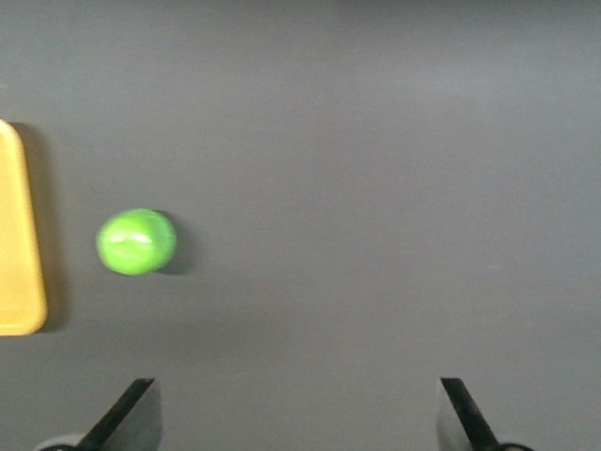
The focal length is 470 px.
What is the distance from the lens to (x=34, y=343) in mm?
624

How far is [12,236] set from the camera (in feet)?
1.967

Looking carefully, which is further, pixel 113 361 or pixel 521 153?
pixel 113 361

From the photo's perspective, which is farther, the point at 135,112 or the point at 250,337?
the point at 250,337

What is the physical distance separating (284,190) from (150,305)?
0.744 ft

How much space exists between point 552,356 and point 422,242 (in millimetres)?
226

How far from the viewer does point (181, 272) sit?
594 millimetres

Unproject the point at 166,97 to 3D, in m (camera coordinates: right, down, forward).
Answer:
(-0.157, -0.149, 0.557)

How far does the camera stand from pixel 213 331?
0.604 meters

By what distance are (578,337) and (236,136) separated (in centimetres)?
49.1

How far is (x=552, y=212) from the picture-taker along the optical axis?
0.548 metres

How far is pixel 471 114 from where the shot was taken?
53.6cm

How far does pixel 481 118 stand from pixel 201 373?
18.51 inches

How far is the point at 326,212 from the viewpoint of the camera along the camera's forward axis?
0.567m

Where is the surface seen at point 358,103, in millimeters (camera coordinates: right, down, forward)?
(67, -141, 543)

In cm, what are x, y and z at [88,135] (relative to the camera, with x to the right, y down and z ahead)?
(-25.3, -10.8, 57.2)

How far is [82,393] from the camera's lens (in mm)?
631

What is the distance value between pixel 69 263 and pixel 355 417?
416mm

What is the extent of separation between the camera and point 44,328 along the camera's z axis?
619mm

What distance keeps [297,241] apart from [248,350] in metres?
0.157

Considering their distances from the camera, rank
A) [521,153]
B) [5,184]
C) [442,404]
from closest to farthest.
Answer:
[442,404] < [521,153] < [5,184]

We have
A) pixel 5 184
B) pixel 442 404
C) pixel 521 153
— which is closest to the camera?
pixel 442 404

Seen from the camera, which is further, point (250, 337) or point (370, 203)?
point (250, 337)
